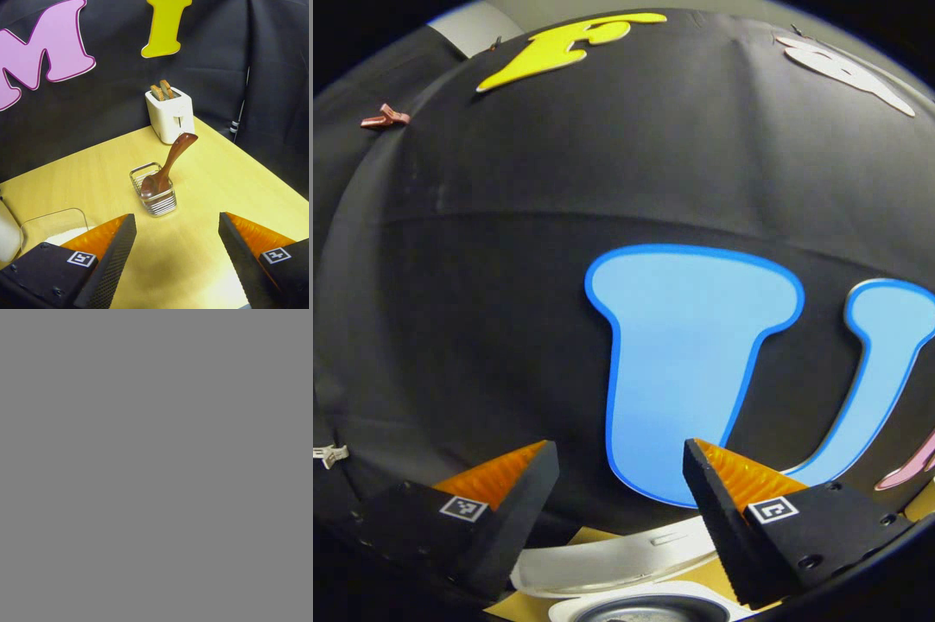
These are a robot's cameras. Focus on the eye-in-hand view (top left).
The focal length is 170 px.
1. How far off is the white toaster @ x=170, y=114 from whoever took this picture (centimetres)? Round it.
Roughly 51 cm from the viewpoint.
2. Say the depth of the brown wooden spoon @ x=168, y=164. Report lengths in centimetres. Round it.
I'd estimate 33 cm.
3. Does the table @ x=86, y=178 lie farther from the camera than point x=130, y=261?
yes
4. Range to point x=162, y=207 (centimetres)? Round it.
About 38 cm from the camera.
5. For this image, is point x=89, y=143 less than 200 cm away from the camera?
yes
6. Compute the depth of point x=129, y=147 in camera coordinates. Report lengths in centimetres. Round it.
Somewhere near 64 cm.
